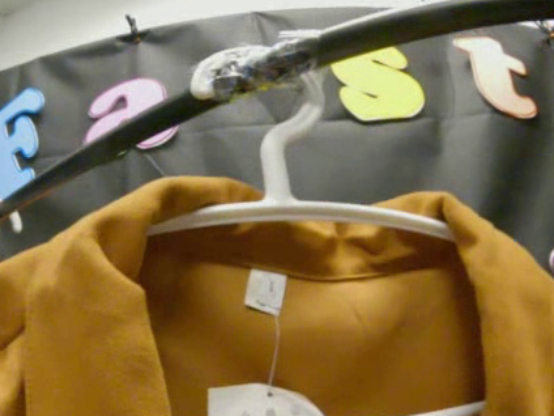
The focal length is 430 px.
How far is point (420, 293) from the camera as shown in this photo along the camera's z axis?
0.168 metres

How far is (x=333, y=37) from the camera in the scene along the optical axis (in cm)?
16.1

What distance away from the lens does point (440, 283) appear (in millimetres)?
171

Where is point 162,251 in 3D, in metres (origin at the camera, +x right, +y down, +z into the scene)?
(-0.043, 0.018, 0.153)

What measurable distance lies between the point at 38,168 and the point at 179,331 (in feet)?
2.684

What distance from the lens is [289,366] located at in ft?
0.492

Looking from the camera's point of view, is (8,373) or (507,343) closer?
(8,373)

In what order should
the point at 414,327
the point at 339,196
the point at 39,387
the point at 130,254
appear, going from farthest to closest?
1. the point at 339,196
2. the point at 414,327
3. the point at 130,254
4. the point at 39,387

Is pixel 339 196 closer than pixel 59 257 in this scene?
No

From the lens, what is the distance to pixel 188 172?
79.0 centimetres

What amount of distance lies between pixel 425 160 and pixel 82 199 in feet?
2.215

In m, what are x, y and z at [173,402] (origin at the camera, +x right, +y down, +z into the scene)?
(-0.037, 0.082, 0.137)

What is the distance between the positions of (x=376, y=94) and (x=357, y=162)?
187 mm

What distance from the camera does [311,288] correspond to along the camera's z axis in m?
0.166

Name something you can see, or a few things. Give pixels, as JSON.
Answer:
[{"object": "black rail", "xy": [431, 26]}, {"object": "white hanger", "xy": [297, 209]}]

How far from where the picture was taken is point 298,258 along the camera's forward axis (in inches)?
6.63

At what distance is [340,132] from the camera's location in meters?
0.802

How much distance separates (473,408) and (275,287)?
10.4cm
